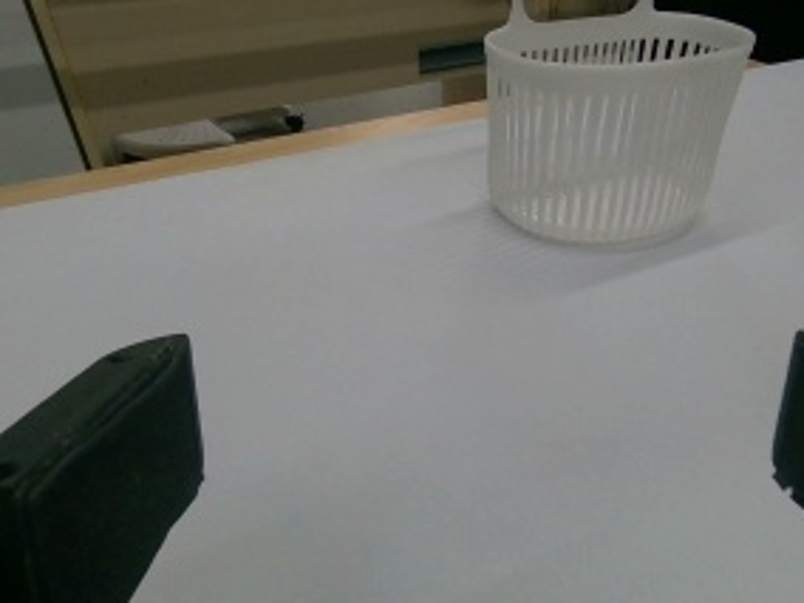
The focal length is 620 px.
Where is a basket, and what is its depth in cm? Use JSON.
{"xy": [612, 86], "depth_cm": 27.0}
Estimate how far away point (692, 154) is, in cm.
30.6
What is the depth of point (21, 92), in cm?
118.7
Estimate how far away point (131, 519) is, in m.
0.073
